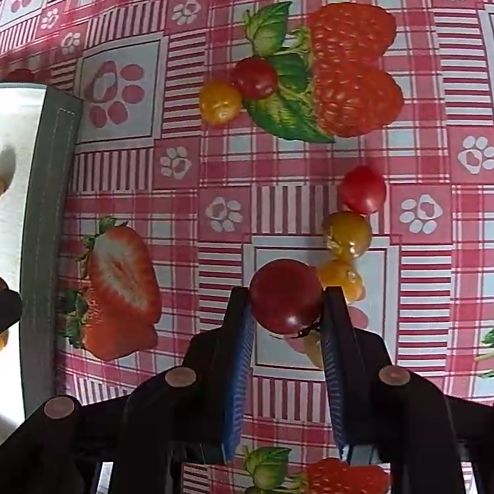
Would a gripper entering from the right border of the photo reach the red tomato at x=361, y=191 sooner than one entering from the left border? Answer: yes
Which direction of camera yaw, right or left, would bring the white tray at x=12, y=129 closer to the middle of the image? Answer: left
